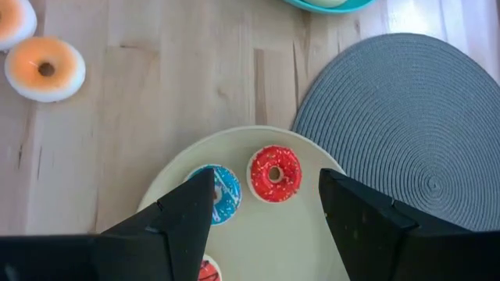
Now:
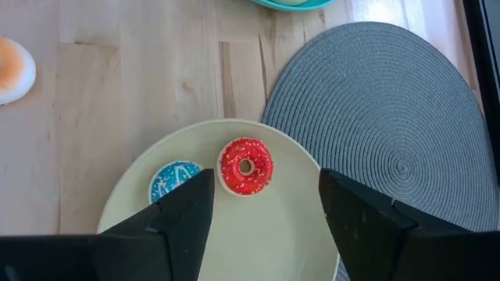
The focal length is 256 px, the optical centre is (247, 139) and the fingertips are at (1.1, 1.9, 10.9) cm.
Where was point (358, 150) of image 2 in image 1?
[388, 164]
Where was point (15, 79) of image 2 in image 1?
[66, 78]
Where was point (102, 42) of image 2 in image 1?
[145, 47]
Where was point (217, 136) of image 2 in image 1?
[248, 143]
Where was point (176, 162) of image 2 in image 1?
[207, 166]
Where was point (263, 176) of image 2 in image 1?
[292, 184]
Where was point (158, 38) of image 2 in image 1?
[197, 44]
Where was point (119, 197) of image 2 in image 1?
[153, 196]
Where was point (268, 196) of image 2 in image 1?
[295, 205]
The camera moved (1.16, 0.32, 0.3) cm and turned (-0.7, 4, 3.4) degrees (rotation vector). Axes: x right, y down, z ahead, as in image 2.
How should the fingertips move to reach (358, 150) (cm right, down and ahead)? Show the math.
Match in image 1: (388, 164)
Lens distortion: small
With the camera's turn undone = (388, 164) rotated by (0.7, -4, -3.4) degrees = (367, 152)
Parallax in x = 367 - 358 = 9 px, too small to triangulate
Estimated depth ~ 28.7 cm
Right of the camera = (x - centre x) * depth / focal length = (358 - 247) * 28.7 / 256 = 12.4 cm
Down from the camera = (y - centre y) * depth / focal length = (150 - 139) * 28.7 / 256 = 1.2 cm
Offset = (right, down, depth) - fingertips = (12.4, 1.2, 28.7) - (1.1, 1.9, 10.9) = (11.3, -0.7, 17.8) cm
Between the fingers? no
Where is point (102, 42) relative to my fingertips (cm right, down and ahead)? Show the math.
Match in image 1: (145, 47)
Lens distortion: small
With the camera's turn undone = (145, 47) rotated by (0.7, -4, -3.4) degrees = (118, 47)
Parallax in x = 118 - 102 = 16 px
Pixels from centre = 118 - 247 = -129 px
Depth = (focal length * move right - pixels from centre * move ahead) / parallax = (256 * 1.16 - (-129) * 0.3) / 16 = (296.96 - (-38.7)) / 16 = 335.66 / 16 = 21.0 cm
Right of the camera ~ -12.1 cm
Down from the camera ~ -8.1 cm
Offset = (right, down, depth) - fingertips = (-12.1, -8.1, 21.0) - (1.1, 1.9, 10.9) = (-13.2, -10.0, 10.1) cm
Between the fingers? no
